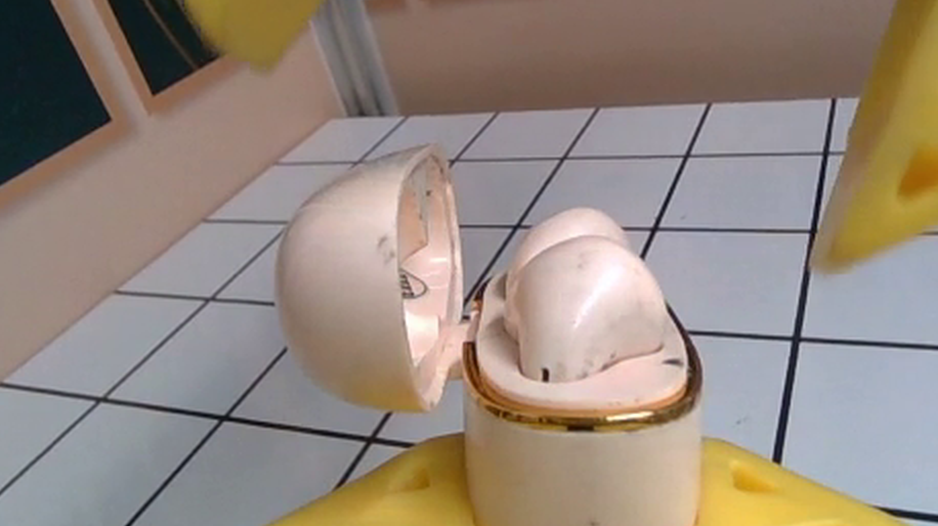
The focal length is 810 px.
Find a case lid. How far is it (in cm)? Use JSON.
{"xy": [367, 275], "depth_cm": 7.4}
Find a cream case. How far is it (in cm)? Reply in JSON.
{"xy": [572, 355], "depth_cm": 6.8}
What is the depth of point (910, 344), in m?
0.394
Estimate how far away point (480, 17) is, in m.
0.794
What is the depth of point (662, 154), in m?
0.620
